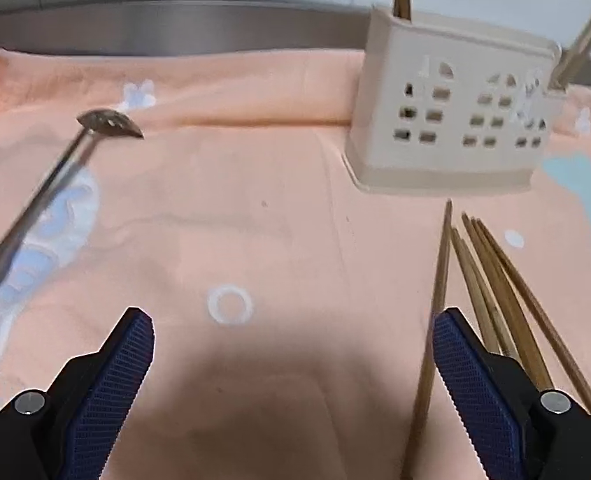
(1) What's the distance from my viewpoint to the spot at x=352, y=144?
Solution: 366 millimetres
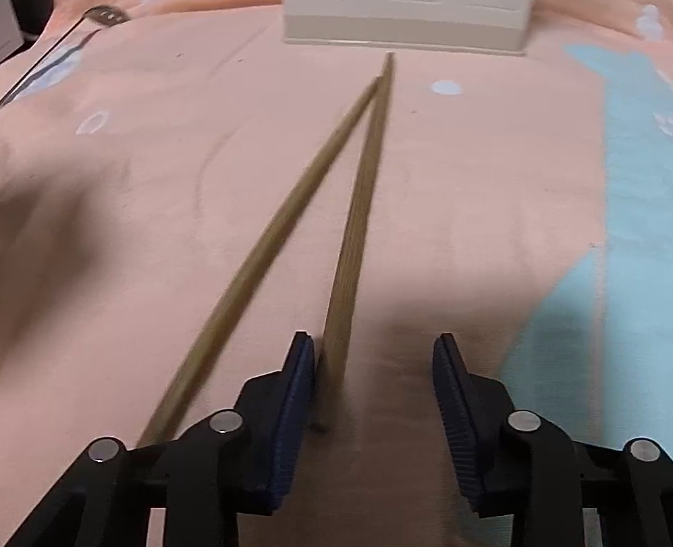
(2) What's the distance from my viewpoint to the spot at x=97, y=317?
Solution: 145 millimetres
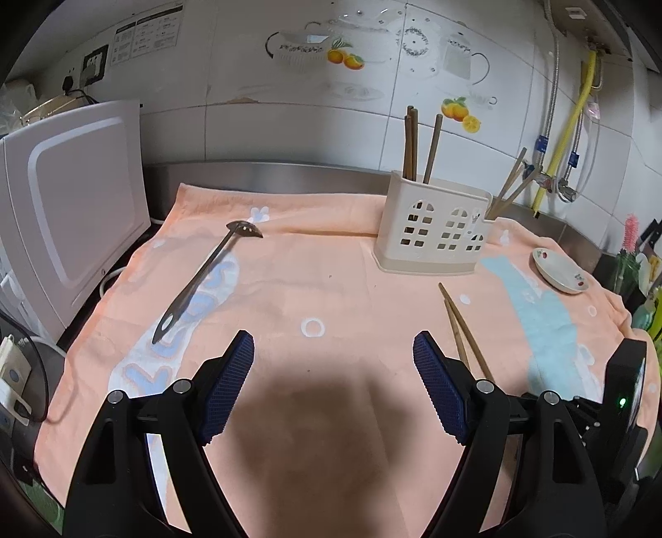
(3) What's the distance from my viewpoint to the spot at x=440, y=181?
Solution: 375 millimetres
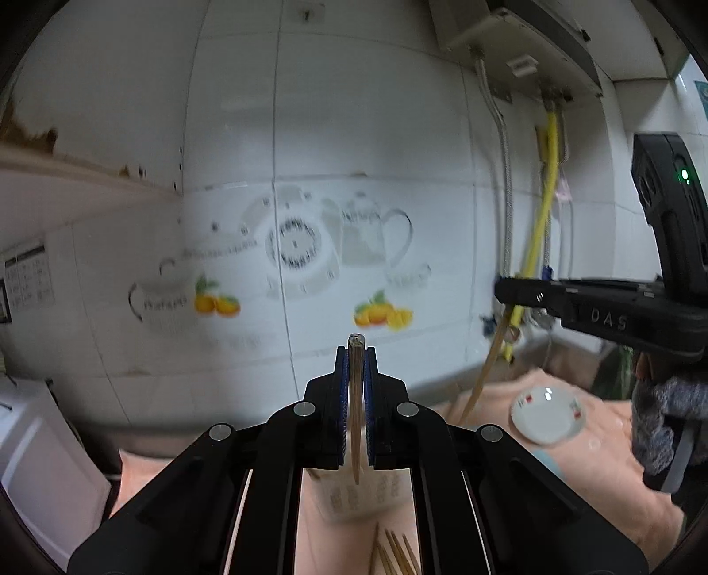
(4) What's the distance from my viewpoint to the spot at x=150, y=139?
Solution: 191 millimetres
